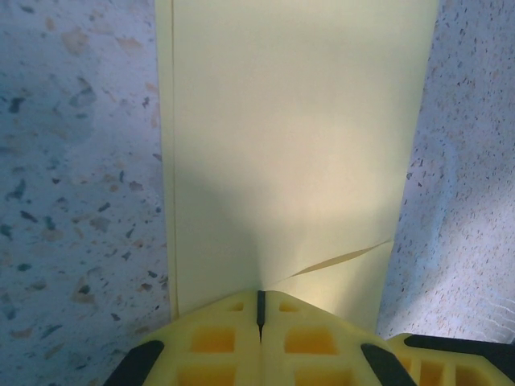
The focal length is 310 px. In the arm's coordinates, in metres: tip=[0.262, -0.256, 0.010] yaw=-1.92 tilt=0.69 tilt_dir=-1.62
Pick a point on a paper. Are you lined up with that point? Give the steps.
Paper: at (290, 112)
Where the gripper would land, going straight down: (256, 303)
Gap right in the image ≈ 0.010 m
Gap up in the image ≈ 0.056 m
Image right, in the arm's axes = (cos(yaw), sin(yaw)) = (cos(-1.92), sin(-1.92)) = (-0.342, -0.940)
Image up, in the arm's axes = (-sin(yaw), cos(yaw)) = (0.940, -0.342)
Move = gap right * image right + gap up * image up = 0.010 * (-0.342, -0.940) + 0.056 * (0.940, -0.342) = (0.049, -0.029) m
New position = tip + move = (0.262, -0.256) + (0.049, -0.029) = (0.311, -0.285) m
Length of the move = sqrt(0.049^2 + (-0.029)^2) = 0.057 m
Lined up (within 0.02 m)? 0.057 >= 0.02, so no
